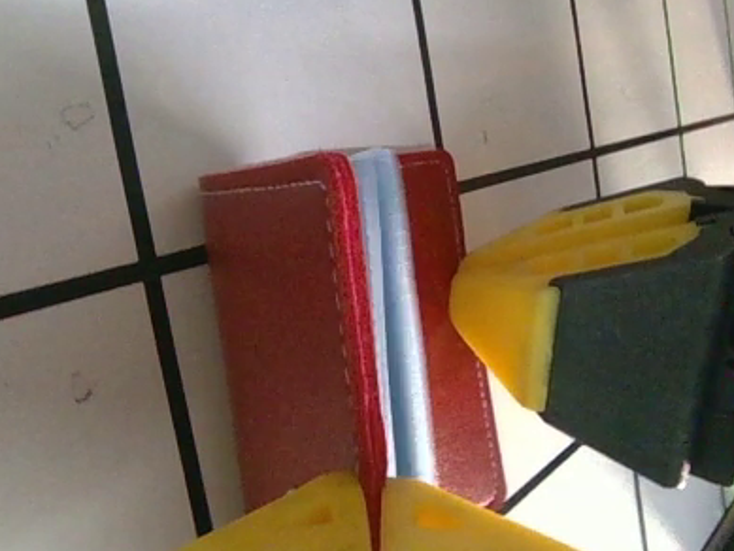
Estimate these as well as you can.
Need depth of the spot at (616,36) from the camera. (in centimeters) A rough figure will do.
31 centimeters.
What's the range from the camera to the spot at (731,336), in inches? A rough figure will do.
Close to 6 inches.
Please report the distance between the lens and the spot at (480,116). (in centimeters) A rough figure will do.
Maybe 23 centimeters.
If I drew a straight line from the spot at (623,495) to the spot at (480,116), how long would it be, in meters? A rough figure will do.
About 0.17 meters, straight-line.
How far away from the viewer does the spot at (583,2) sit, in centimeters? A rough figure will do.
28 centimeters or so.
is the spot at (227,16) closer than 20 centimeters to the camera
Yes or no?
Yes
